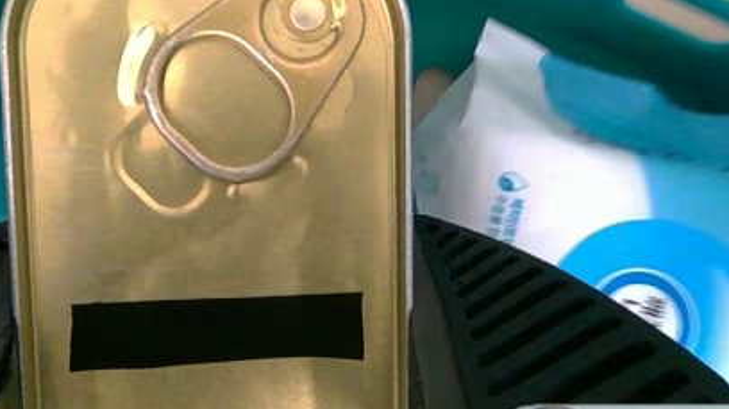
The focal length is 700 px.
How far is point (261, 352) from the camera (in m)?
0.101
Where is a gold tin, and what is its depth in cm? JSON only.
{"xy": [208, 59], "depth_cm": 10.1}
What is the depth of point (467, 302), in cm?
9.8
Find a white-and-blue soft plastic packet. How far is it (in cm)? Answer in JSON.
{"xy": [695, 218], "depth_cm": 12.9}
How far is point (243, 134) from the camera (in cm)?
10.1
